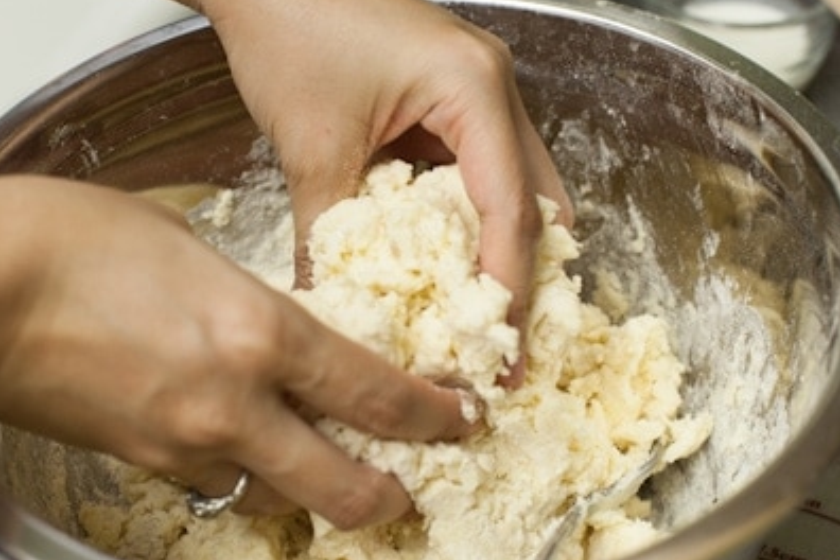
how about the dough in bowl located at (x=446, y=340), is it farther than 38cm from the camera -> yes
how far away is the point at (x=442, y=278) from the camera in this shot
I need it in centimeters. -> about 64.4cm
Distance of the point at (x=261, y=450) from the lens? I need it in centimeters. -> about 56.9cm
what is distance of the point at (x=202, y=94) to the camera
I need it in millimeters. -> about 712mm
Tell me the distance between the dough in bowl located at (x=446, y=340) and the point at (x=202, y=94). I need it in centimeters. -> about 13.8cm
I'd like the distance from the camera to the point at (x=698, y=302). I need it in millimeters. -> about 713mm
